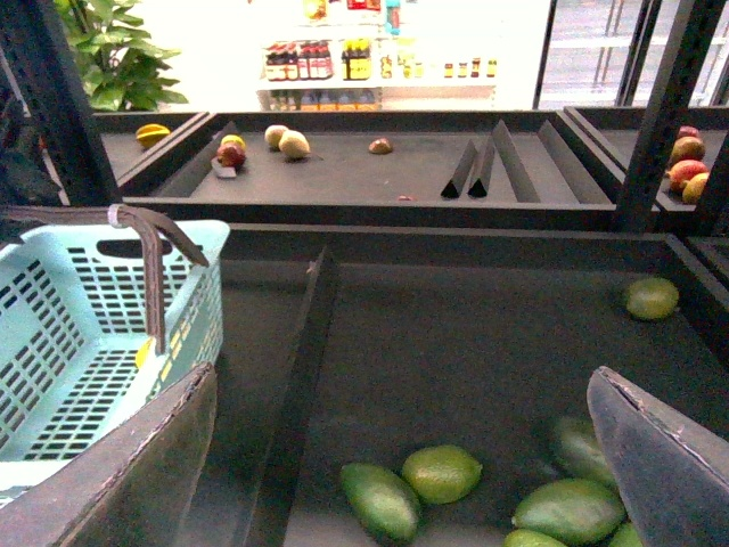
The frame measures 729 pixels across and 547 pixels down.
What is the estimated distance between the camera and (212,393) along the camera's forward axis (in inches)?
3.80

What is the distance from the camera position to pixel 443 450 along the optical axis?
0.497 metres

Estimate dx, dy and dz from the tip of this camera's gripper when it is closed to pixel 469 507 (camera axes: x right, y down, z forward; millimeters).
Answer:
(102, 218, 374)

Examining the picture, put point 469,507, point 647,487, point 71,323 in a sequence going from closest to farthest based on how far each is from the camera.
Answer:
point 647,487
point 469,507
point 71,323

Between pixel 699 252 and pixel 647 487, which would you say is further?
pixel 699 252

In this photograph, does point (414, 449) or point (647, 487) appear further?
point (414, 449)

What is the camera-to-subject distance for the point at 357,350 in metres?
0.694

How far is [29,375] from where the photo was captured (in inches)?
22.83

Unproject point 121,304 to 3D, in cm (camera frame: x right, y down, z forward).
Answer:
(-36.1, 3.8, 66.8)

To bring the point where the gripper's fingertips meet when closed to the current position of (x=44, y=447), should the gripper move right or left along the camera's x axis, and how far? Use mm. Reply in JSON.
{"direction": "left", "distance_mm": 394}

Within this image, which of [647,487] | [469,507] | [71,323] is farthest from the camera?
[71,323]

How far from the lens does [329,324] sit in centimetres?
74.4

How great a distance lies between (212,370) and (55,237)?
0.639 meters

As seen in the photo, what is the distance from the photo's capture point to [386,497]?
446 mm

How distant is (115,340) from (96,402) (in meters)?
0.126

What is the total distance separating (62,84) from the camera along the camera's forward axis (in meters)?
0.779

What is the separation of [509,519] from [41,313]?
0.635m

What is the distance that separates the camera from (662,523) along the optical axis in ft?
0.257

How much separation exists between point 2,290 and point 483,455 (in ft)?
2.013

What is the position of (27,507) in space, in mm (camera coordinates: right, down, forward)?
(-45, 31, 61)

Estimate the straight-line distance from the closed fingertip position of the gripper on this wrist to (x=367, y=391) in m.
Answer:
0.543

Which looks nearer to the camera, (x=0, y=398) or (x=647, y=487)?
(x=647, y=487)

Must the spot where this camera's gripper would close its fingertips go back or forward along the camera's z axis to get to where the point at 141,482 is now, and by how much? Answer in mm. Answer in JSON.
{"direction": "back", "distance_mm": 29}

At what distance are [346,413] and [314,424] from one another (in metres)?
0.045

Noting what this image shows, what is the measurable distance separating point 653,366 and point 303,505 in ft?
1.700

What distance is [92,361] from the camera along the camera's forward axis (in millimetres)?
655

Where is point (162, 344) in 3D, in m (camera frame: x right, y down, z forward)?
(-0.179, 0.058, 0.400)
